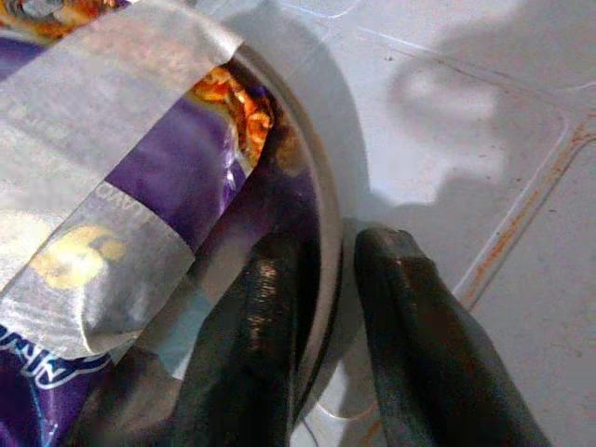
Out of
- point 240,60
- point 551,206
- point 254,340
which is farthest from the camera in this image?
point 240,60

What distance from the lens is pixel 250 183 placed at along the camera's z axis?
12.6cm

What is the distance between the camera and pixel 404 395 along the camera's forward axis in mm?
64

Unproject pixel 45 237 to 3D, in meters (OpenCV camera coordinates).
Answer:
(-0.059, 0.004, 0.087)

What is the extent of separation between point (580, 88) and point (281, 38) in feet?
0.39

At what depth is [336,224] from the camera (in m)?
0.10

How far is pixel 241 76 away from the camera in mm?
124

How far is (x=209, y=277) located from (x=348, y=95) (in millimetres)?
81

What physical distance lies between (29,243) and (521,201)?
0.12 metres

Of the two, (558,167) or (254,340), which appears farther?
(558,167)

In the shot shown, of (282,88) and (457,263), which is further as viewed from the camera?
(282,88)

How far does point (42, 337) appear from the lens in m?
0.08

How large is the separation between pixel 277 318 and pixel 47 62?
0.10 metres

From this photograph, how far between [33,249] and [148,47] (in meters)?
0.07

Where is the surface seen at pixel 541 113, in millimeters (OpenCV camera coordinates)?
(70, -30, 107)

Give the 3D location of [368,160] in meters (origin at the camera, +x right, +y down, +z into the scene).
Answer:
(0.022, -0.019, 0.121)

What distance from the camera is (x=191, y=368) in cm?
6.2

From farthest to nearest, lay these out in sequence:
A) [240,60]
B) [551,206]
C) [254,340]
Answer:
[240,60], [551,206], [254,340]

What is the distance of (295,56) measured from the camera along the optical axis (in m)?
0.16

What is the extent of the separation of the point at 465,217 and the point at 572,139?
3.5 cm

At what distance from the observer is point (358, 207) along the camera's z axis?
11.4 centimetres

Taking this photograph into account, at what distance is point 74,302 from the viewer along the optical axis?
0.09 m
